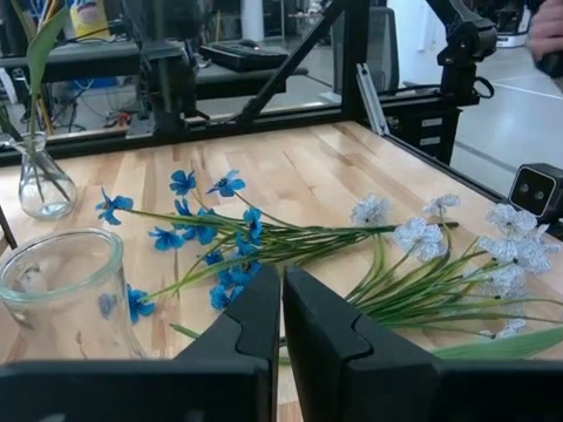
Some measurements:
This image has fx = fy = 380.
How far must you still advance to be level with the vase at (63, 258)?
About 5.7 cm.
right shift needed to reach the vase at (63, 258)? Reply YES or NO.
NO
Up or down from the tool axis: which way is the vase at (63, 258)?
Down.
